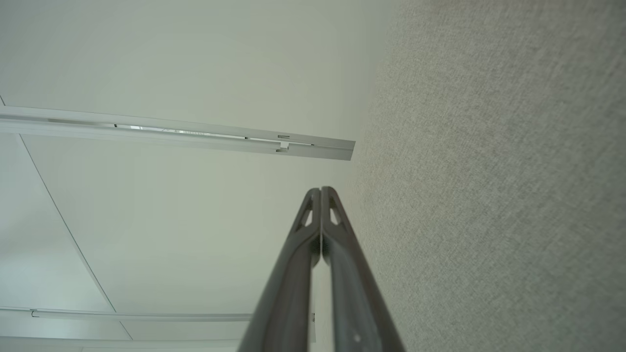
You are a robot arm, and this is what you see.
Distance from camera: which is greater, the point at (174, 336) or the point at (556, 158)? Reply in plain English.
=> Of the two, the point at (174, 336) and the point at (556, 158), the farther is the point at (174, 336).
Could you check which is nearer to the camera, the point at (287, 36) or the point at (146, 330)? Reply in plain English.
=> Of the point at (287, 36) and the point at (146, 330), the one in front from the camera's view is the point at (287, 36).
Where along the depth axis is the point at (522, 240), counting from the camera? Measure in cm. Reply in plain English.
=> The point at (522, 240) lies at roughly 12.7 centimeters from the camera.
Work out how far the point at (552, 26) is from the camera's viewpoint. Measure in cm. Reply in plain English.
=> Seen from the camera, the point at (552, 26) lies at a depth of 11.7 centimeters.
Say whether the point at (412, 298) is located less than 10 centimeters from the camera that shot this. (yes/no)
=> no
